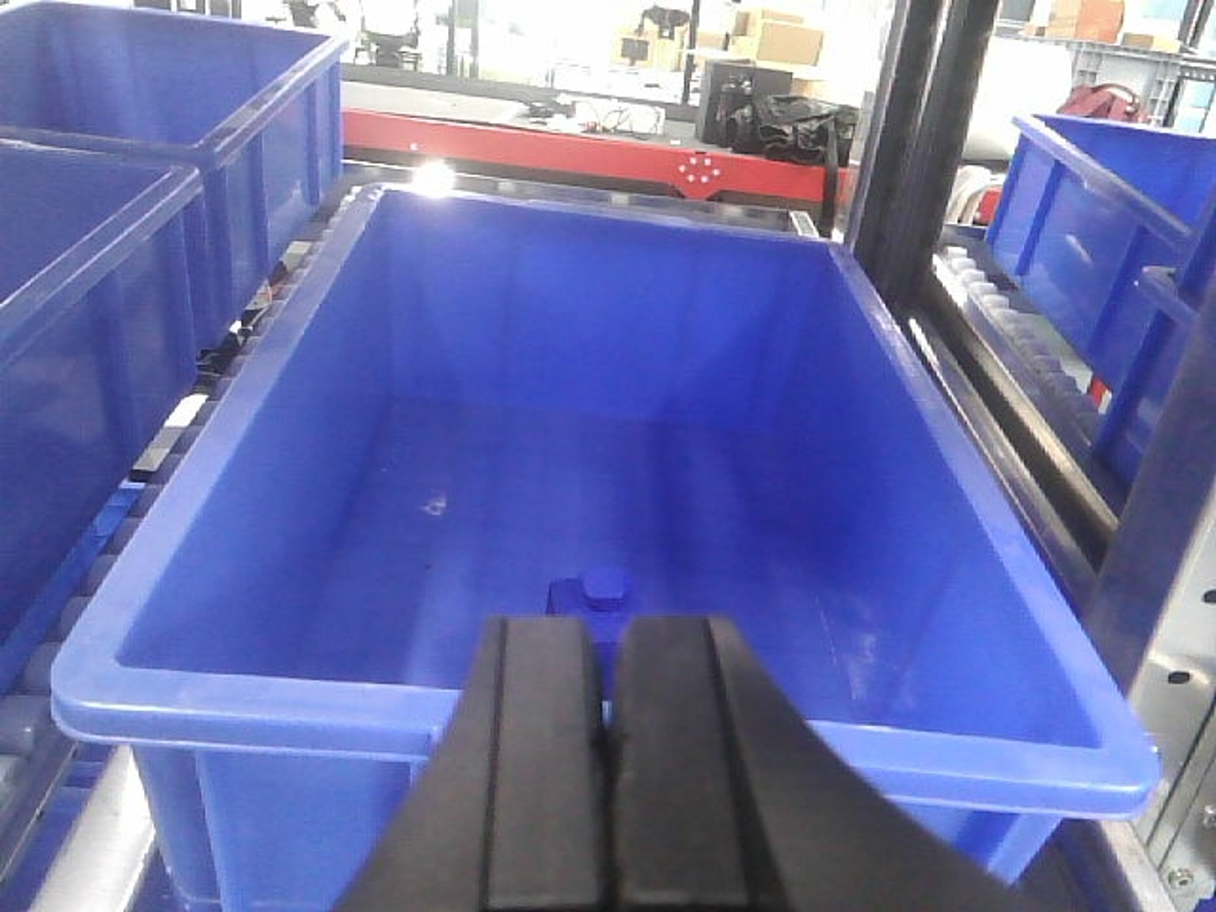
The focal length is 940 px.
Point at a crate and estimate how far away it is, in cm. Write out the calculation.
Pixel: (249, 458)
Endpoints: (119, 559), (1015, 519)
Apparent size = √((1015 − 119)² + (559 − 519)²) = 897 px
Real size ≈ 36.0 cm
Depth = focal length × real size / apparent size = 940 × 36.0 / 897 = 37.7 cm
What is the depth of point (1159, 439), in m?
0.43
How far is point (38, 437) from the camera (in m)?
0.49
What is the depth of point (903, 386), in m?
0.51
